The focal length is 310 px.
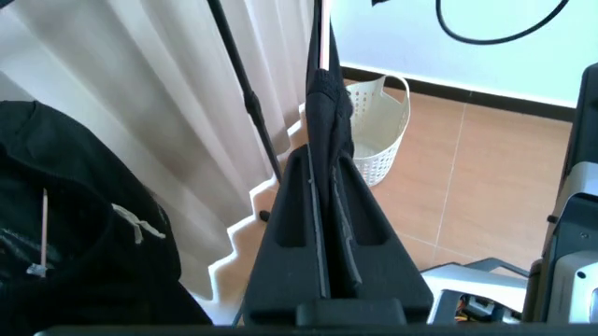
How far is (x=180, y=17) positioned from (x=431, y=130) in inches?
50.39

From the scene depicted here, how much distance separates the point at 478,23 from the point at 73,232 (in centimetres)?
151.1

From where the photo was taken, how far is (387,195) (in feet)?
4.512

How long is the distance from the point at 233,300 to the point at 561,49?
163.6cm

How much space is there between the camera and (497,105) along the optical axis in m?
1.489

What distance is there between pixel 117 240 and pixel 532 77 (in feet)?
5.374

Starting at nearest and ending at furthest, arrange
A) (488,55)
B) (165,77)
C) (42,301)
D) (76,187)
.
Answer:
(42,301) < (76,187) < (165,77) < (488,55)

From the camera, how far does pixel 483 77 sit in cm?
142.4

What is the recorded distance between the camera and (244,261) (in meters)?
1.306

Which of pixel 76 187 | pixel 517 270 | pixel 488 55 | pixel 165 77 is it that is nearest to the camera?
pixel 76 187

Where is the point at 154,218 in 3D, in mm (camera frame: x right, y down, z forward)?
(-299, 106, 633)

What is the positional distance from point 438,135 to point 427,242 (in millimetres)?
567

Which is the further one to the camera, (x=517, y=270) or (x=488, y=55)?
(x=488, y=55)

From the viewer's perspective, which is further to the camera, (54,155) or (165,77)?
(165,77)

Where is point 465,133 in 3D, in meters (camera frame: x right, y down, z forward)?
(0.831, -0.175, 1.478)

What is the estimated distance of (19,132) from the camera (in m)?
0.364

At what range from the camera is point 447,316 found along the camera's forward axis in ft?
2.996

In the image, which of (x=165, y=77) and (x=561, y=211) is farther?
(x=165, y=77)

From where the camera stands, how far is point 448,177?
1369mm

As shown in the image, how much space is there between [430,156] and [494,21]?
61.0 centimetres

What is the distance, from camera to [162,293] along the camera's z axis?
493 mm

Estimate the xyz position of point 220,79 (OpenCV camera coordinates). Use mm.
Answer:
(-224, -260, 882)

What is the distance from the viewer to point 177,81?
0.757m
